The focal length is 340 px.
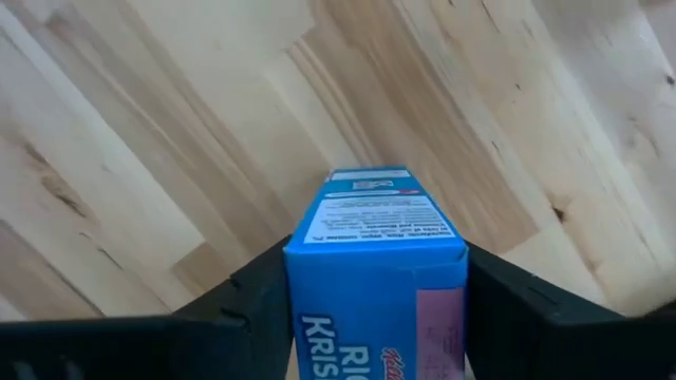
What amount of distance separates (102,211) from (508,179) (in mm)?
243

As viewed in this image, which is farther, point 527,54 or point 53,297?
point 53,297

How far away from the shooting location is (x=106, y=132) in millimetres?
196

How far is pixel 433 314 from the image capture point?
0.267 ft

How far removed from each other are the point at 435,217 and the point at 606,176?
0.537 feet

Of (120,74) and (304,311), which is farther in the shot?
(120,74)

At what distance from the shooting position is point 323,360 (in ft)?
0.281

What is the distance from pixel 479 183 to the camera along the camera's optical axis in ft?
0.655

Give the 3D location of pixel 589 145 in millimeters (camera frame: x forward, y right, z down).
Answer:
(194, 141, -25)

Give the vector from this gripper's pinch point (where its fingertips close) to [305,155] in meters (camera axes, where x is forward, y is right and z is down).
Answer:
(0.088, -0.032, -0.038)

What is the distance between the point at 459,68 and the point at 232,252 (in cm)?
17.0

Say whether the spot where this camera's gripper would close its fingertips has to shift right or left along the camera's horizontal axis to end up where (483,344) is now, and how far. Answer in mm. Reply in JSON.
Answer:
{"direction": "right", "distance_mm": 22}

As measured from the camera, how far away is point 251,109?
7.55 inches

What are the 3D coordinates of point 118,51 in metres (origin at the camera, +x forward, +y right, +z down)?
(0.186, -0.123, -0.076)

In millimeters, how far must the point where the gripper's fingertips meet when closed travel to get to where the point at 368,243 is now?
28

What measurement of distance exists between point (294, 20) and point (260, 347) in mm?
168

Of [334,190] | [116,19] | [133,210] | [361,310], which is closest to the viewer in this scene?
[361,310]

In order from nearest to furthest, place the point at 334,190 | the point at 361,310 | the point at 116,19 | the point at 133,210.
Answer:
the point at 361,310, the point at 334,190, the point at 116,19, the point at 133,210

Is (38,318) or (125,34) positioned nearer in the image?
(125,34)

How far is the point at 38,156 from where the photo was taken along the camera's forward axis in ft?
0.654

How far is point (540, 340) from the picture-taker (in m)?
0.060

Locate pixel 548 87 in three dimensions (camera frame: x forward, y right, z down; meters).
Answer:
(0.187, 0.113, -0.057)

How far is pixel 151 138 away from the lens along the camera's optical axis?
0.196 metres

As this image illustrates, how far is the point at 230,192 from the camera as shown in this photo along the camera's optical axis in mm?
203

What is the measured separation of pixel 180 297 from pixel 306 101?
14.8 cm

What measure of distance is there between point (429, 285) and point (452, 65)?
14.4 centimetres

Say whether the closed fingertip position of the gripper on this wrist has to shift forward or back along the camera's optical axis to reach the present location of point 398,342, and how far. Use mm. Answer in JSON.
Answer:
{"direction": "back", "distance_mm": 25}
